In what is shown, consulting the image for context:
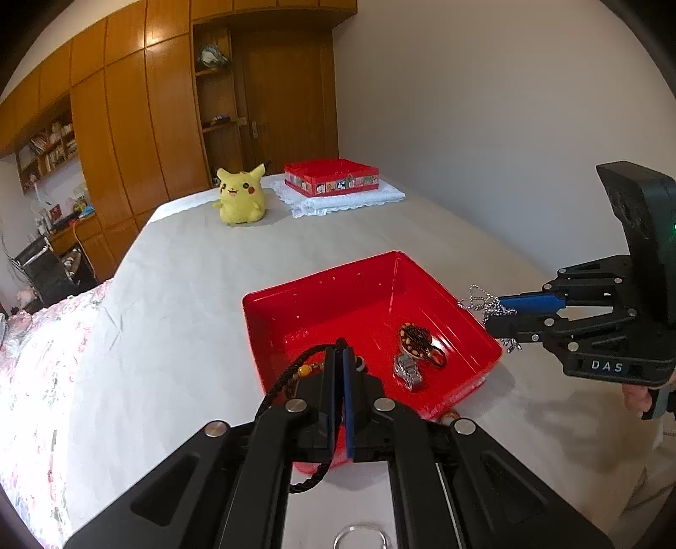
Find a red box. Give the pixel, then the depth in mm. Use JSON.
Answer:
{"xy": [333, 180], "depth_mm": 699}

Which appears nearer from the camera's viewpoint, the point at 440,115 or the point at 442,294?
the point at 442,294

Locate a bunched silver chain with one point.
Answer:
(482, 302)

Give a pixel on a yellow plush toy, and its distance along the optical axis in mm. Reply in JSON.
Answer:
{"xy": [240, 198], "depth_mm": 584}

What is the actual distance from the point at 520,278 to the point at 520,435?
1.113 feet

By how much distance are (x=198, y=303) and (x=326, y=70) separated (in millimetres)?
2705

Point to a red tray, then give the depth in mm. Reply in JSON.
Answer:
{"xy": [427, 278], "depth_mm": 348}

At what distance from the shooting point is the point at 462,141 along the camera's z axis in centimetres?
105.9

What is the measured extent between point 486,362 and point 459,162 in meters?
1.246

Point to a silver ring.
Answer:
[361, 538]

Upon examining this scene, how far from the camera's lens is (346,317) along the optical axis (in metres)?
0.383

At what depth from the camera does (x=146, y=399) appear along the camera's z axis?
0.262 metres

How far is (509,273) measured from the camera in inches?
17.79

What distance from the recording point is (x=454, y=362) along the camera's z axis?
308mm

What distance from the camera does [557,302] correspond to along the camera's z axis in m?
0.134

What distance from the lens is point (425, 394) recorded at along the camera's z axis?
27.7 cm

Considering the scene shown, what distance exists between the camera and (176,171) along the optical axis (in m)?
1.573

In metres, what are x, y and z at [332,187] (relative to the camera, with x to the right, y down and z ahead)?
(-0.016, -0.289, 0.706)

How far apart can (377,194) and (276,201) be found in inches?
12.26

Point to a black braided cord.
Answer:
[287,380]

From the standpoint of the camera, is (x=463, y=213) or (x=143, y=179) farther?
(x=143, y=179)

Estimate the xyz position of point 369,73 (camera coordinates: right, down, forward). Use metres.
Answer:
(0.248, -1.658, 1.489)

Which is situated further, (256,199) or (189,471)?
(256,199)
